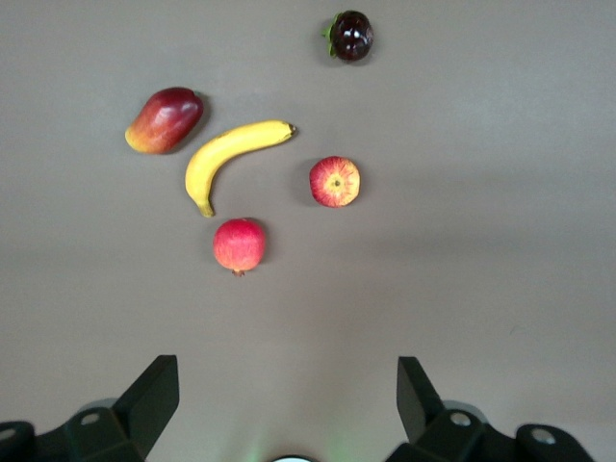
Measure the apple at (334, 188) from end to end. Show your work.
True size: about 7.1 cm
Edge pixels: (334, 156), (334, 207)
Apparent size = 207 - 156 = 51 px
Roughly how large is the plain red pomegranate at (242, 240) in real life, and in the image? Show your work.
True size: about 7.9 cm
Edge pixels: (220, 263), (258, 225)
Apparent size = sqrt((258 - 220)^2 + (263 - 225)^2) = 54 px
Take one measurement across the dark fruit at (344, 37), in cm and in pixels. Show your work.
True size: about 5.7 cm
Edge pixels: (329, 42), (371, 29)
Apparent size = sqrt((371 - 329)^2 + (42 - 29)^2) = 44 px
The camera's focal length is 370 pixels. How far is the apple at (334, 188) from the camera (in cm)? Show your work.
Depth = focal length * true size / apparent size = 370 * 7.1 / 51 = 51.5 cm
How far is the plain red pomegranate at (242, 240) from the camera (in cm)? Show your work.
Depth = focal length * true size / apparent size = 370 * 7.9 / 54 = 54.1 cm
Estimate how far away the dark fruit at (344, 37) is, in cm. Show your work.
Depth = focal length * true size / apparent size = 370 * 5.7 / 44 = 47.9 cm
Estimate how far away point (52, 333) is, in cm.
64.6
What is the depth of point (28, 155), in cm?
57.2
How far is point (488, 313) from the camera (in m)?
0.63
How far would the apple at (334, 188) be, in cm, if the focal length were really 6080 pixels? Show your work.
Depth = focal length * true size / apparent size = 6080 * 7.1 / 51 = 846.4 cm
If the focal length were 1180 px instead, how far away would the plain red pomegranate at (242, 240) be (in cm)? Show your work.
Depth = focal length * true size / apparent size = 1180 * 7.9 / 54 = 172.6 cm
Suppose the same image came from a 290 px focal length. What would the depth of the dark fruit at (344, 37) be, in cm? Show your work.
Depth = focal length * true size / apparent size = 290 * 5.7 / 44 = 37.6 cm
